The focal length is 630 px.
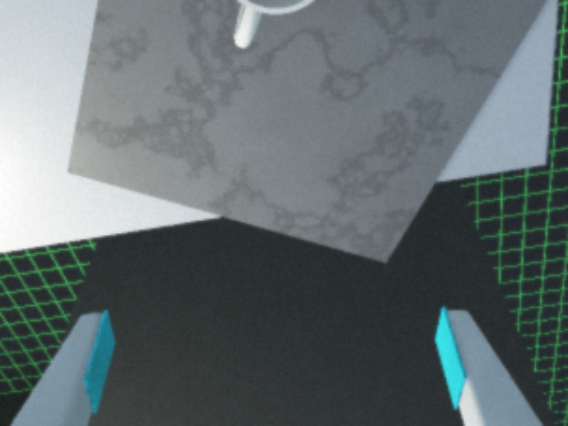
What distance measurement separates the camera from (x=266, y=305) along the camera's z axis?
0.880 m

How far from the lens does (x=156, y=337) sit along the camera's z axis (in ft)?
2.862

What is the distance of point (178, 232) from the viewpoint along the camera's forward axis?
1060 mm

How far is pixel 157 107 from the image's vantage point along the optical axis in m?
0.490

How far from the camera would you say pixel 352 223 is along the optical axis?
558mm

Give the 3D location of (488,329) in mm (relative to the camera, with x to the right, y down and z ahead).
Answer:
(252, 144, 771)

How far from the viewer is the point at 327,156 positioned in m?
0.517

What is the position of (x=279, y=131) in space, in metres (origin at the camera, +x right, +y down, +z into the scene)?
(-0.004, -0.064, 0.503)

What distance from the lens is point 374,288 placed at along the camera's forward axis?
2.839 feet

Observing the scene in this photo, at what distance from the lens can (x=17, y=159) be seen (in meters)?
0.520

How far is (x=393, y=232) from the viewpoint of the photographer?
1.853 feet
